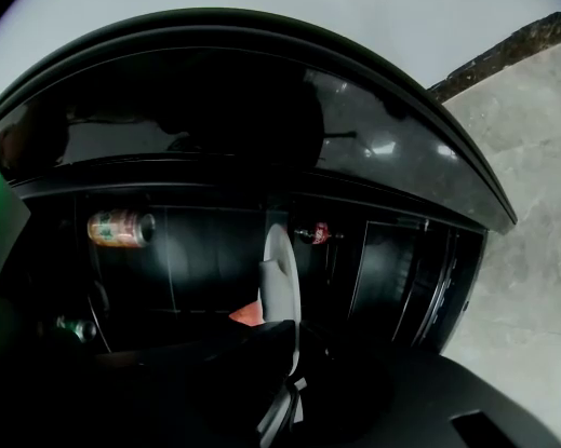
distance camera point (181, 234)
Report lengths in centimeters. 33.4 centimeters.
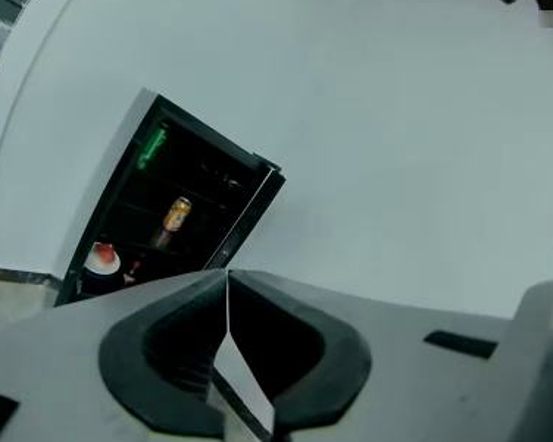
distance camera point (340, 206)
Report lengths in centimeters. 84.9 centimeters.
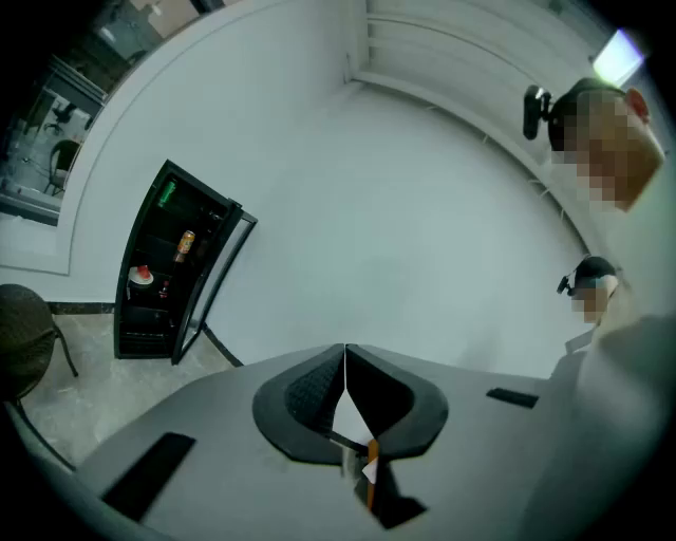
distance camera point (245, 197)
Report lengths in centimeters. 95.2 centimeters.
